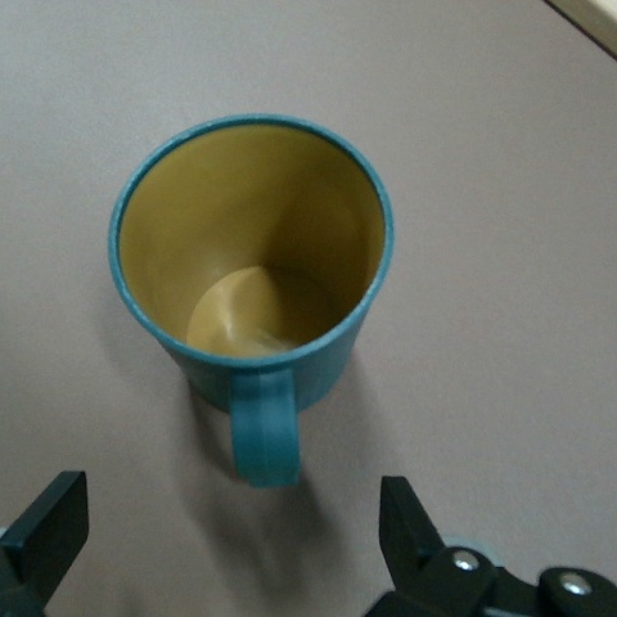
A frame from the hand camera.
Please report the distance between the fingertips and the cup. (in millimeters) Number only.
109
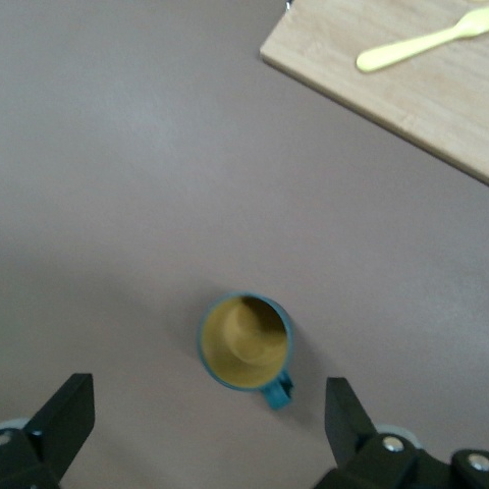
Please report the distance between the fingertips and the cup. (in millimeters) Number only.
270
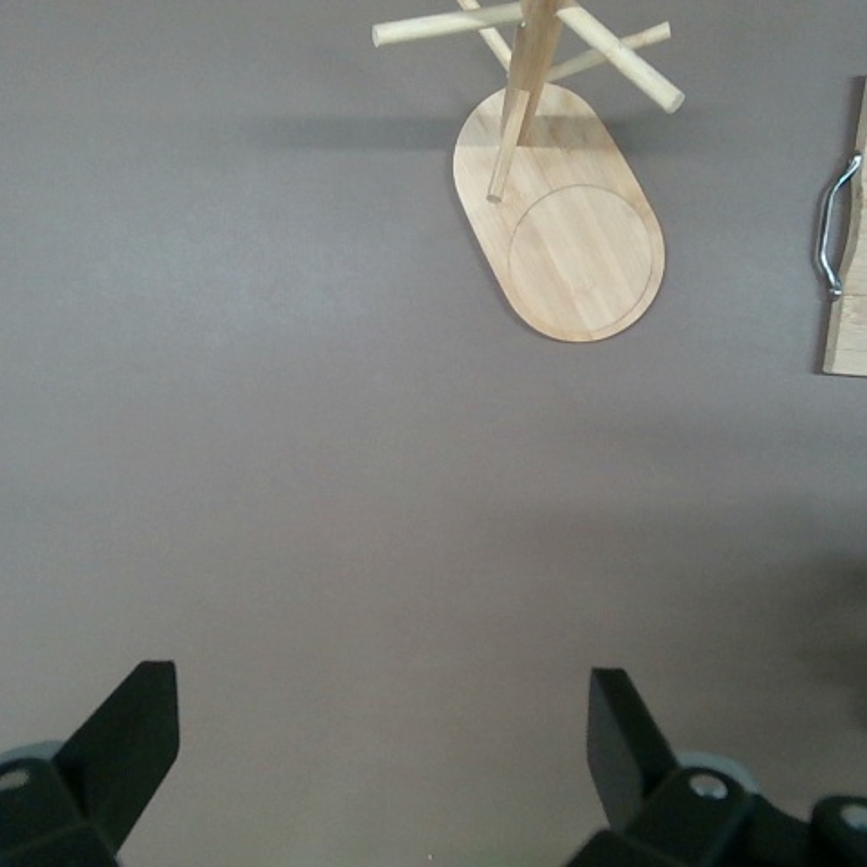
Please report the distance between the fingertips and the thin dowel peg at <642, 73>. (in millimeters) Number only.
294
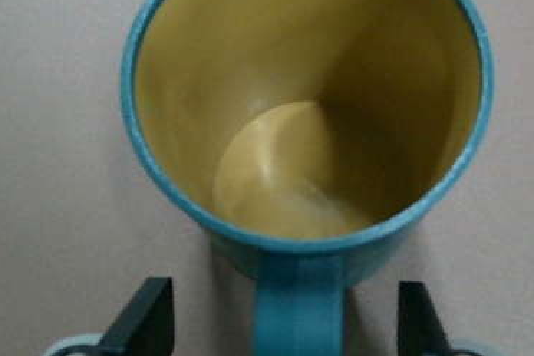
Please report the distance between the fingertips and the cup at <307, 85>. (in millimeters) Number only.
85
